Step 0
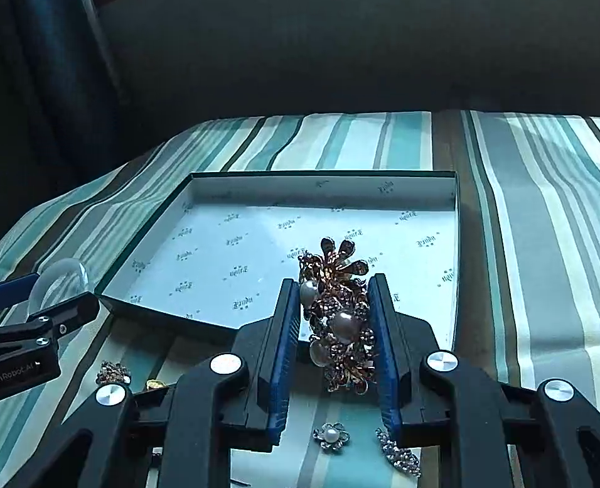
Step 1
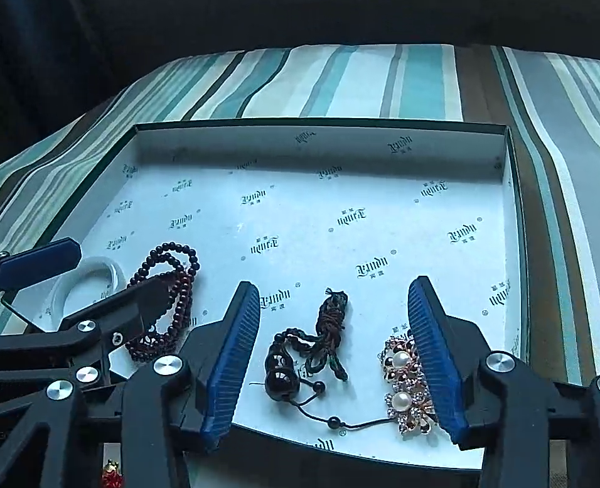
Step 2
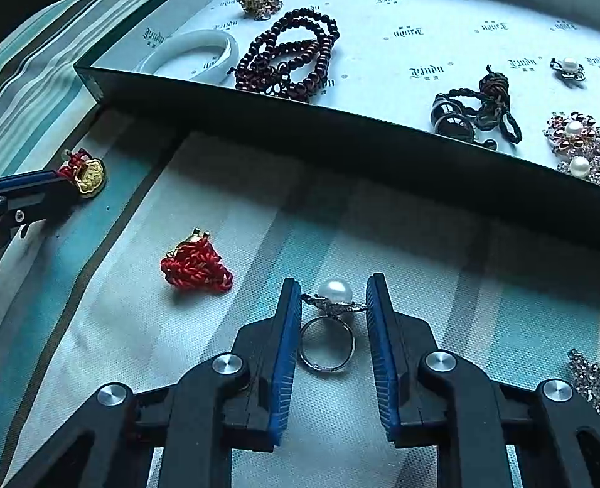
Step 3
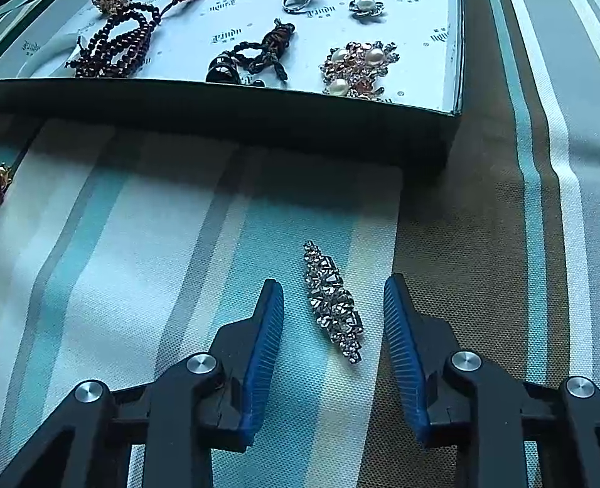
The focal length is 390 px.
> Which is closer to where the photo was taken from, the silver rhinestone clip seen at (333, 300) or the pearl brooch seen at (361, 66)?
The silver rhinestone clip.
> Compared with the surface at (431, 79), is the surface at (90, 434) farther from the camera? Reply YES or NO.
NO.
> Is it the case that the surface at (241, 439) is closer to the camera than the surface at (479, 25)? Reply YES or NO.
YES.
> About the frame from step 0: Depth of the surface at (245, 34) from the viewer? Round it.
About 79 cm.
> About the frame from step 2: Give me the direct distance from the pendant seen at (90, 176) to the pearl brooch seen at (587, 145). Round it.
About 24 cm.
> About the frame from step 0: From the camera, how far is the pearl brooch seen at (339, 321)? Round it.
About 12 cm.
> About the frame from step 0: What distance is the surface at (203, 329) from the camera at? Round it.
About 30 cm.
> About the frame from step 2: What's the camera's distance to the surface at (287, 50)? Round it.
About 20 cm.
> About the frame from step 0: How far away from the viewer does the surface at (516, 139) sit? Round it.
About 47 cm.
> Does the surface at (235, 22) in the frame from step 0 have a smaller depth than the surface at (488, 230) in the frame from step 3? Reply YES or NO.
NO.
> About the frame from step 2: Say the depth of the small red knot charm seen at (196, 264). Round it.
About 14 cm.
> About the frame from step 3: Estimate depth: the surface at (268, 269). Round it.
About 14 cm.
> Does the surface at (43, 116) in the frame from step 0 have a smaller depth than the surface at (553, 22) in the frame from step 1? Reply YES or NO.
NO.
